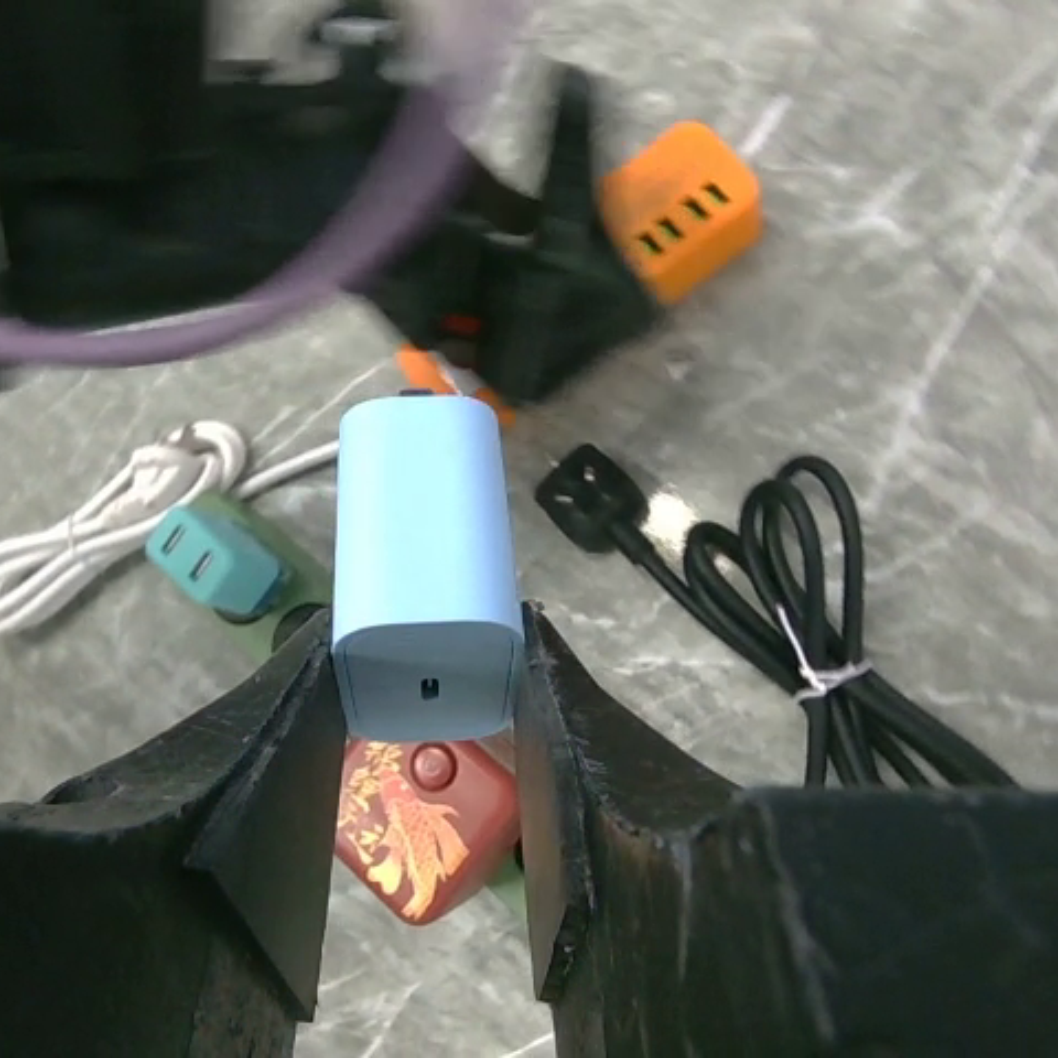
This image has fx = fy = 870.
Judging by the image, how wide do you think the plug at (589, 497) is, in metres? ~0.041 metres
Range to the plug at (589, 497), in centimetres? ~34.7 centimetres
